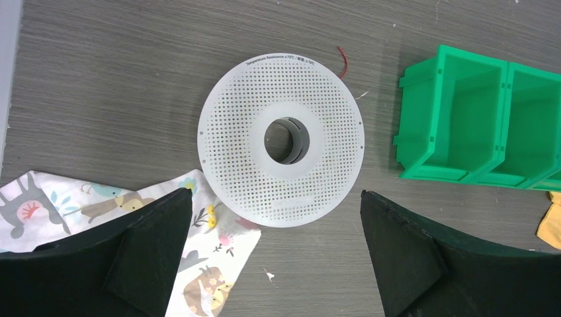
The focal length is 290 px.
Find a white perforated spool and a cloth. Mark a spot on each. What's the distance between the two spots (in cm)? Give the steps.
White perforated spool: at (279, 86), depth ≈ 32.1 cm
Cloth: at (53, 206), depth ≈ 31.7 cm
Difference across the image ≈ 28.7 cm
Depth difference = 32.1 − 31.7 = 0.4 cm
Straight-line distance = √(difference across the image² + depth difference²) = √(28.7² + 0.4²) = 28.7 cm
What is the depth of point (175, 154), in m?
0.357
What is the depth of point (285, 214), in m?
0.326
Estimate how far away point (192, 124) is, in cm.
36.1
